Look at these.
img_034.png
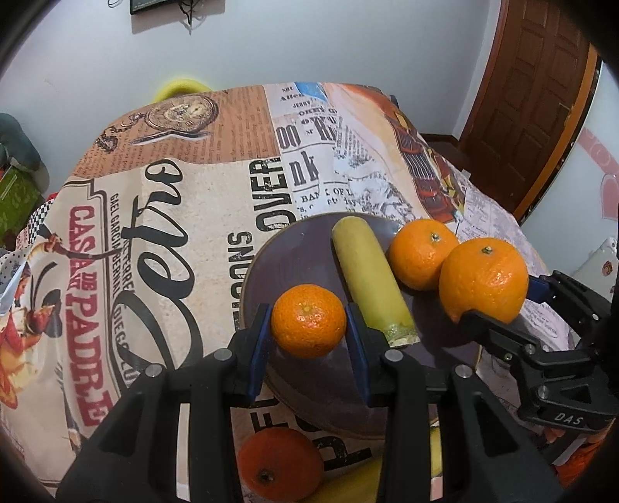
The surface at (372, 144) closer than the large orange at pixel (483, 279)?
no
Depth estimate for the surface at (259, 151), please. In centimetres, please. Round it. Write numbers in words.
thirty centimetres
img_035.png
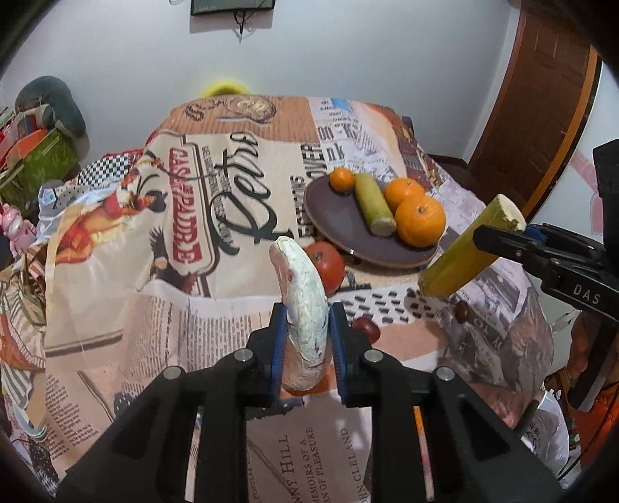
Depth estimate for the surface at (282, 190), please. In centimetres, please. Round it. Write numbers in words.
thirty-four centimetres
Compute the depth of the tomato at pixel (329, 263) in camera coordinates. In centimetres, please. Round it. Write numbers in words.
twenty-one centimetres
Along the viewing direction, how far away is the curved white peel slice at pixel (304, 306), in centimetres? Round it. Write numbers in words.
eleven centimetres
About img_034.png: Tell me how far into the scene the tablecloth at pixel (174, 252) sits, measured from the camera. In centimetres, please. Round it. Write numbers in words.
nineteen centimetres
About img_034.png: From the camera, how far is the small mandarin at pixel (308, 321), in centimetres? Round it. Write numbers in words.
ten centimetres
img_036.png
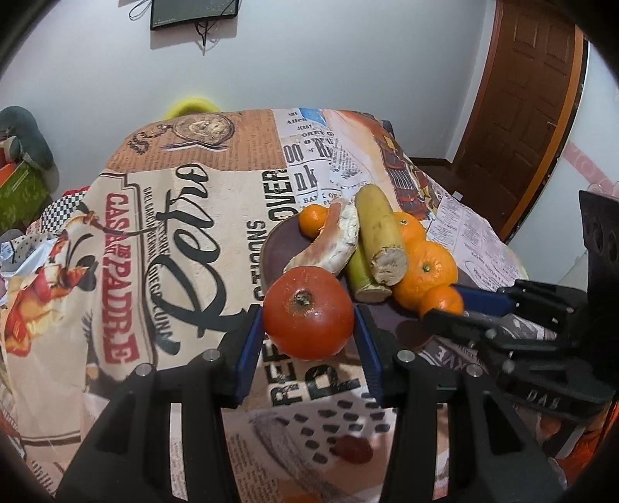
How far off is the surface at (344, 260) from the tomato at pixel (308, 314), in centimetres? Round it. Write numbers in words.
eleven centimetres
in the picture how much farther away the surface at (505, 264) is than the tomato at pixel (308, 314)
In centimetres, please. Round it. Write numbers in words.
eighteen centimetres
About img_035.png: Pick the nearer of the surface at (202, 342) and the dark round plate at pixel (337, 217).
the surface at (202, 342)
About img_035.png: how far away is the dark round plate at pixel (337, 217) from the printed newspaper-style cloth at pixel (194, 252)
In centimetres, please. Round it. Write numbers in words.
eighteen centimetres
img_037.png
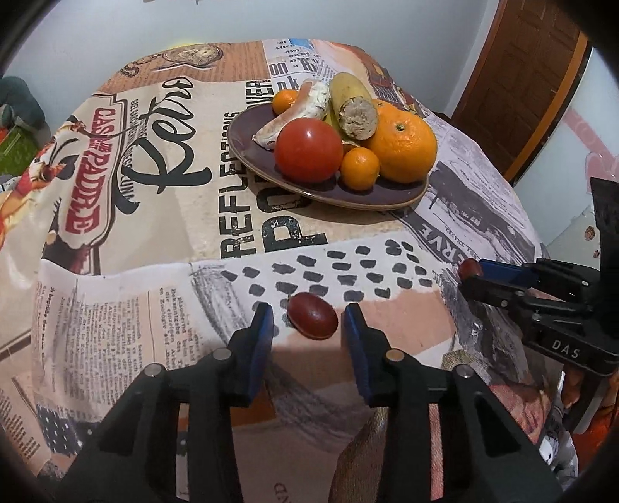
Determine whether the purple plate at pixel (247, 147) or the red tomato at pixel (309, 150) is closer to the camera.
the red tomato
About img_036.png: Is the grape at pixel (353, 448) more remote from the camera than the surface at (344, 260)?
no
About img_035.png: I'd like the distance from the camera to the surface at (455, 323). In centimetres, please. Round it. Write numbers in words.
twenty-three centimetres
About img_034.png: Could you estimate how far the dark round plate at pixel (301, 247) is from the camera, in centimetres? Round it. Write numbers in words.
nineteen centimetres
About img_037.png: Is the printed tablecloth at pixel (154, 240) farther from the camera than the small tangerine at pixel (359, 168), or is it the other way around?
the small tangerine
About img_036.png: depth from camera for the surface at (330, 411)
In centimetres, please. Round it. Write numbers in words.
fifteen centimetres
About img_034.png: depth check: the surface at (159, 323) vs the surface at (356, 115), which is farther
the surface at (356, 115)
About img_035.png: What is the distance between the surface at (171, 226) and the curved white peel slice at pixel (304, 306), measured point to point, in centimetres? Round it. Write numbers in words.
twenty-one centimetres
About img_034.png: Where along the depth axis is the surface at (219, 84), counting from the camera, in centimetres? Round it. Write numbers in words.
eighty-five centimetres
